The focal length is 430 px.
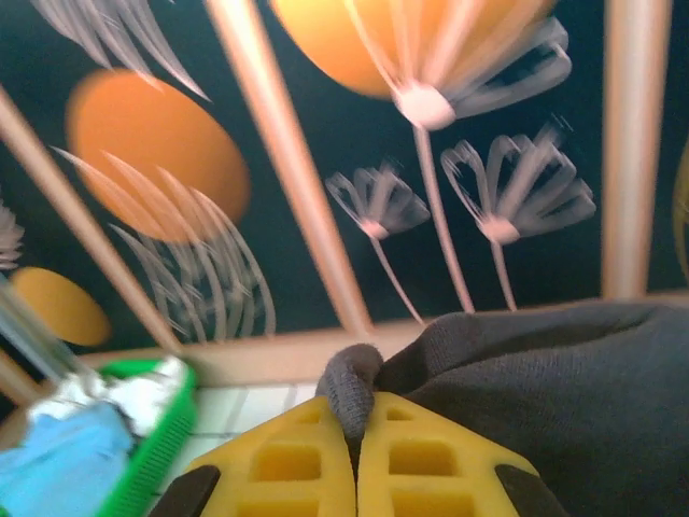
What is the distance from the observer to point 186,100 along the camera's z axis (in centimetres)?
47.9

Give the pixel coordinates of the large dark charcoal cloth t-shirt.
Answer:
[538, 389]

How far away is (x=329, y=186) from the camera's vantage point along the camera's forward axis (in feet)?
1.672

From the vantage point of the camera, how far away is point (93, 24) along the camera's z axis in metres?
0.447

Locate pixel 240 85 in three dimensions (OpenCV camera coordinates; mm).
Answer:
(-112, -192, 458)

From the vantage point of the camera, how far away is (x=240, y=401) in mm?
746

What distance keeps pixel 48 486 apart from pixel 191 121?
0.567m

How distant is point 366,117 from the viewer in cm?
45.5

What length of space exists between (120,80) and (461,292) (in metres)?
0.486

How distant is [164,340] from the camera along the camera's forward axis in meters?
0.741

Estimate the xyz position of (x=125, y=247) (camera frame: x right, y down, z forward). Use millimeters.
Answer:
(-325, -24, 628)

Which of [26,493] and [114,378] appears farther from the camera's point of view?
[114,378]

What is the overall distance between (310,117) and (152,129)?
0.198 m

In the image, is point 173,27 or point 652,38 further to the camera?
point 173,27

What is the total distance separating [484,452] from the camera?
2.57 inches

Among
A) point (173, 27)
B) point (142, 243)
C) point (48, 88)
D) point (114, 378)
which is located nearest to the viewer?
point (173, 27)

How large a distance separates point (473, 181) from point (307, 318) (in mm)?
315

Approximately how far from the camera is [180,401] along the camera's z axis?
2.214 ft
